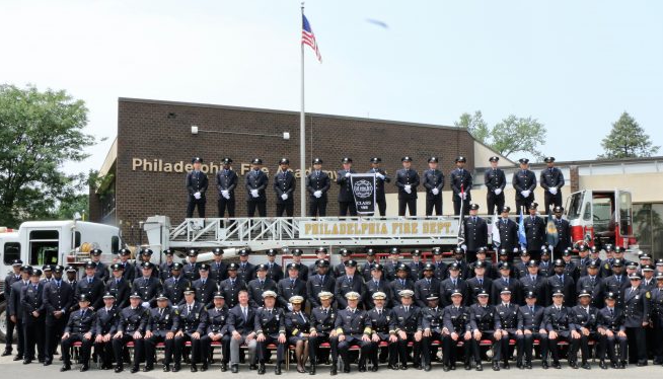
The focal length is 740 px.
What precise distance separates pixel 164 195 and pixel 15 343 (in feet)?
32.4

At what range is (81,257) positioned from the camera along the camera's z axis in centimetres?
1638

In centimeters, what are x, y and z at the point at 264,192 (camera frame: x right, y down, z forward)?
(-157, 6, 1718)

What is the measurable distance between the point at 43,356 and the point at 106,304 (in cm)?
179

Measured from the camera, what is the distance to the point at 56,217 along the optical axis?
1130 inches

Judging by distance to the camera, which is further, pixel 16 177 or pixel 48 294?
pixel 16 177

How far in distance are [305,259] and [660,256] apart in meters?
19.1

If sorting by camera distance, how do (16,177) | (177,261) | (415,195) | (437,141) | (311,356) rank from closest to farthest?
(311,356) < (177,261) < (415,195) < (16,177) < (437,141)

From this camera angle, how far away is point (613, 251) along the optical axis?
14523 millimetres

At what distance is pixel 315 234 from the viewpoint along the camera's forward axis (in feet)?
51.3

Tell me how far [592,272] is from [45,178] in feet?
66.4

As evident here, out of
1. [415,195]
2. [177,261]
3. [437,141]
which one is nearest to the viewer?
[177,261]

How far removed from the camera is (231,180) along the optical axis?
56.2ft

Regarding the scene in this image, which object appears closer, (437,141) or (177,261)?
(177,261)

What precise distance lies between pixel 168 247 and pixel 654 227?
20.4m

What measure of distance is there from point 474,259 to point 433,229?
108cm

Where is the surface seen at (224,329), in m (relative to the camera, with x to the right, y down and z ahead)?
(-1.84, 2.42, 12.75)

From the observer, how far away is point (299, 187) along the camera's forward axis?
27851 mm

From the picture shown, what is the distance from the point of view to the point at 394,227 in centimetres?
1580

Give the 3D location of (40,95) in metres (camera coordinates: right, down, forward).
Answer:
(-10.70, -3.44, 27.20)

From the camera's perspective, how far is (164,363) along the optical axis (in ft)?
41.5

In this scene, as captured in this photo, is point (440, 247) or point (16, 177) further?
point (16, 177)

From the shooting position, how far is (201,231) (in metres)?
15.6
